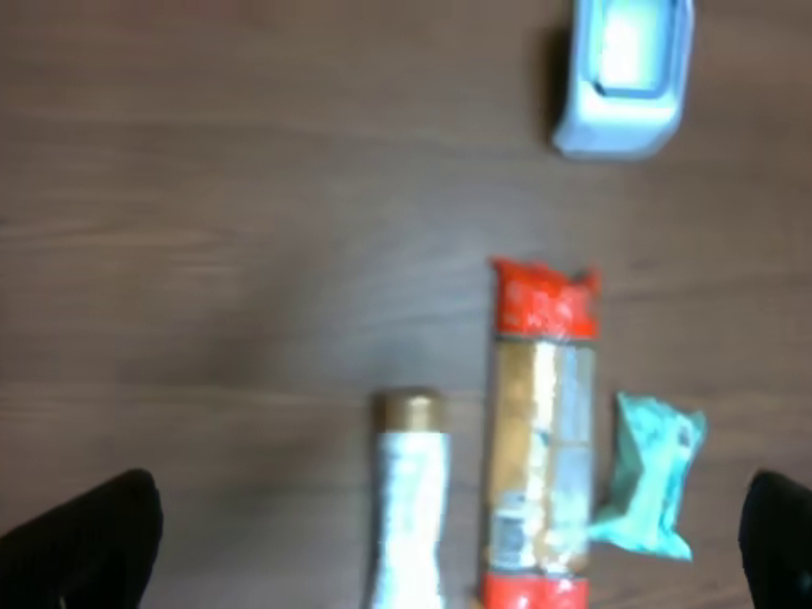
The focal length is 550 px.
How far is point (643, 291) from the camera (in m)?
0.493
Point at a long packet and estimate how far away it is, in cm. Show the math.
Location: (542, 442)
Opposite edges: (486, 432), (594, 437)
Apparent size = √((594 - 486)² + (437 - 432)²) = 108 px
Physical size ≈ 8.6 cm
Distance from the camera = focal length · physical size / apparent size = 550 · 8.6 / 108 = 43.8 cm
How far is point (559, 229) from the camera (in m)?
0.483
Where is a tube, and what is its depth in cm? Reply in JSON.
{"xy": [408, 510], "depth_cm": 38.7}
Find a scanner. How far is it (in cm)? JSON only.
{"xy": [626, 70], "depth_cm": 42.4}
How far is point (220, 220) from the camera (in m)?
0.431
